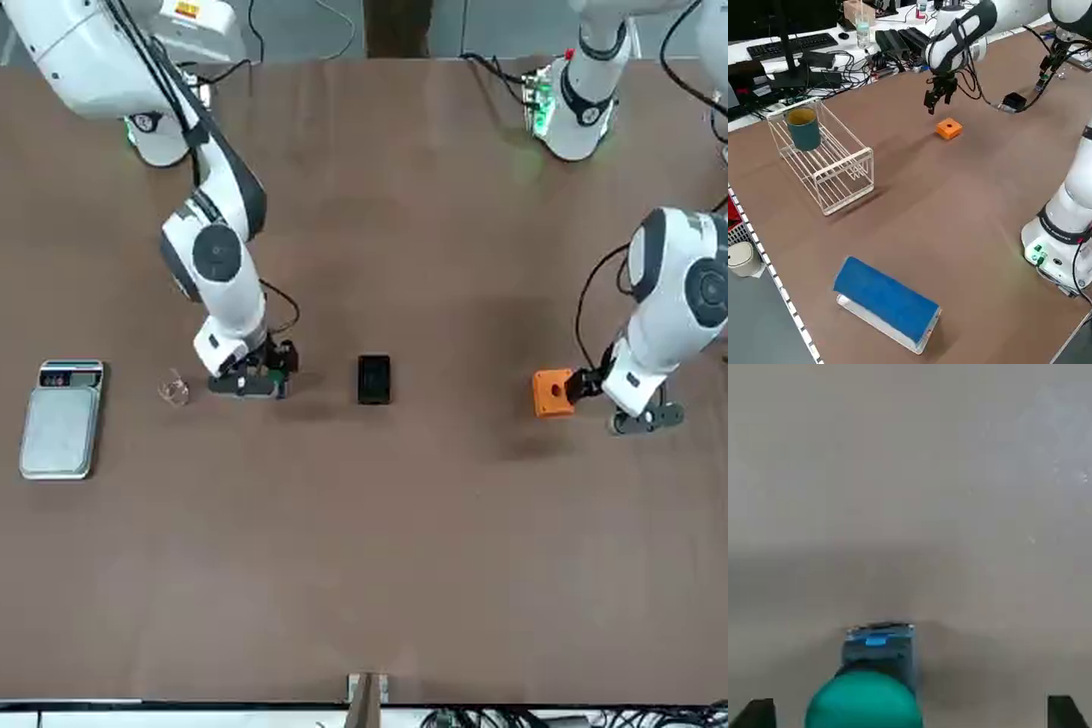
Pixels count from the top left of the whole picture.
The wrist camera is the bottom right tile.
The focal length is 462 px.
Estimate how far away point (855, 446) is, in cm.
21.8
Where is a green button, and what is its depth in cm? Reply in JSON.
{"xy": [864, 720], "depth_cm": 15.1}
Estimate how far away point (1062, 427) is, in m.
0.22
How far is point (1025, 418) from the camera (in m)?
0.22
